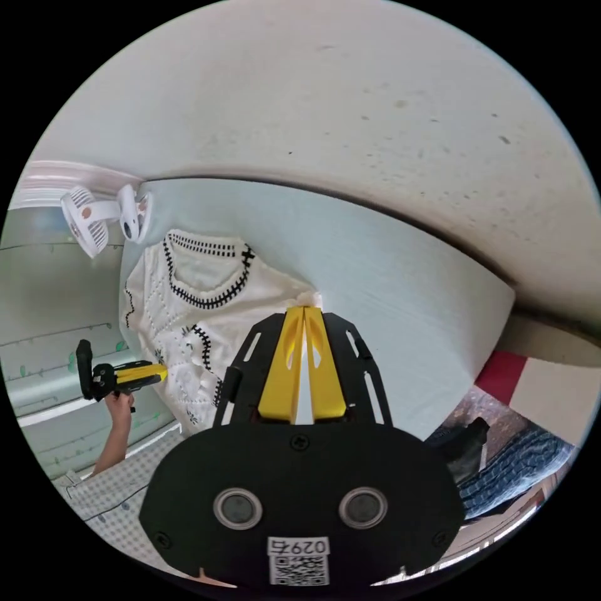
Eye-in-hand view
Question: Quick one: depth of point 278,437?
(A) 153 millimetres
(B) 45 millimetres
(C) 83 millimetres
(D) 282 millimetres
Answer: B

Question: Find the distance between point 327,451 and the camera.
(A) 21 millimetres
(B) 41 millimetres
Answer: B

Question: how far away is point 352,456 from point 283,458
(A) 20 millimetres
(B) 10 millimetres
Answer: A

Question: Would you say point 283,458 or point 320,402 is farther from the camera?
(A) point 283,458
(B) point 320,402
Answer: B

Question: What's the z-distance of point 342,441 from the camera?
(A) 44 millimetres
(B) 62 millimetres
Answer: A

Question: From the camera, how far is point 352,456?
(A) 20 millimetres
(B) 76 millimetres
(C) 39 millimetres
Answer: C

